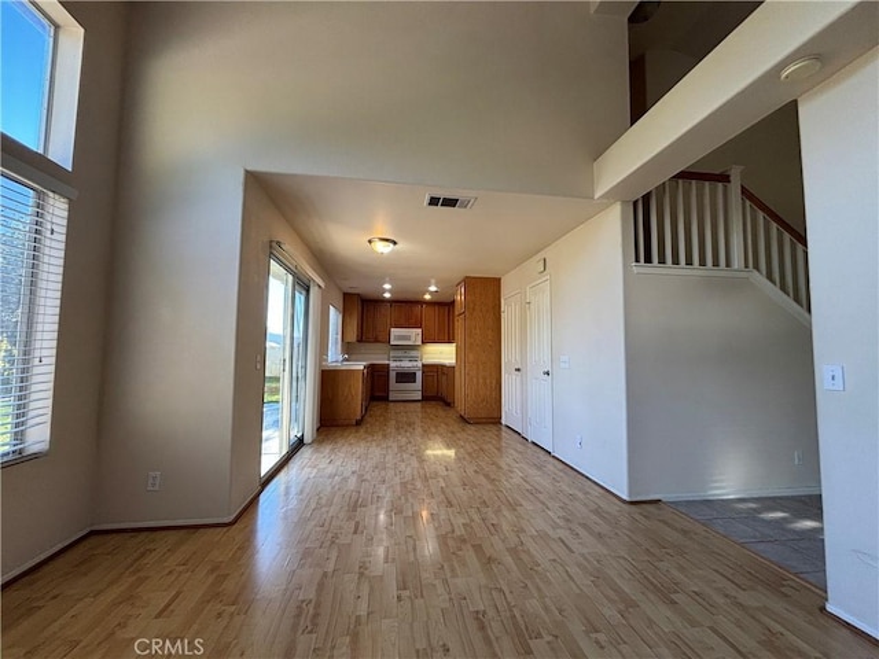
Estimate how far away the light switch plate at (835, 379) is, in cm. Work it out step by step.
Opposite edges: (833, 364), (833, 391)
Real size ≈ 11.8 cm
Size in pixels = 391 - 364 = 27 px
Focal length ≈ 390 px
Depth = focal length × real size / size in pixels = 390 × 11.8 / 27 = 170.4 cm
